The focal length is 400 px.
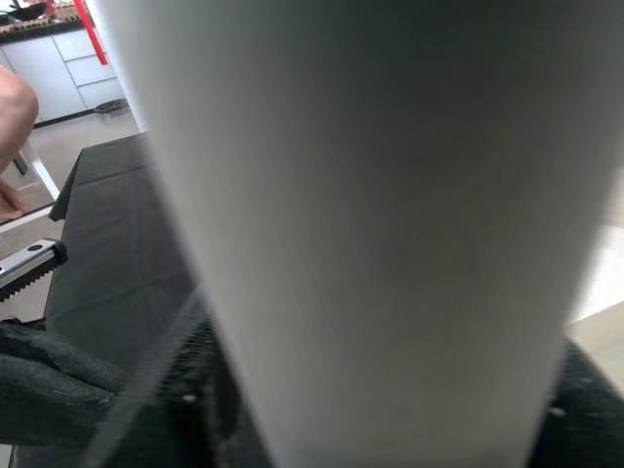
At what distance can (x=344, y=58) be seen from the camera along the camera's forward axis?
37 millimetres

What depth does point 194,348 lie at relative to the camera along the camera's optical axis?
0.211 ft

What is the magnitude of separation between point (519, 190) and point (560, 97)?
0.01m

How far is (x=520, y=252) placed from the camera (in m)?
0.05

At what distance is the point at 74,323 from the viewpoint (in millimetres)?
400

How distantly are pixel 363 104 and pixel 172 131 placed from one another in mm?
23

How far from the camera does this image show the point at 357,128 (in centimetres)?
4.1

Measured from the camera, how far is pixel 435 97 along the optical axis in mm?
39

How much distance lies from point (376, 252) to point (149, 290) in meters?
0.42

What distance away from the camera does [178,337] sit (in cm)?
6.7

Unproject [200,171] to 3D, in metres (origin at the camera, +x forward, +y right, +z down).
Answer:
(0.047, -0.014, -0.007)

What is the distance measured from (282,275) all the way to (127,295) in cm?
42.4

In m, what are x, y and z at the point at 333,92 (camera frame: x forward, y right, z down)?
(0.039, 0.002, -0.014)

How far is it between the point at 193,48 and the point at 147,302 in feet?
1.34

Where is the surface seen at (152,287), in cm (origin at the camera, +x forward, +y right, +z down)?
(42.3, -17.4, 5.9)

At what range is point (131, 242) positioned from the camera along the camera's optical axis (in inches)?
19.85

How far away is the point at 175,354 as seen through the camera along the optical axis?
0.211 ft
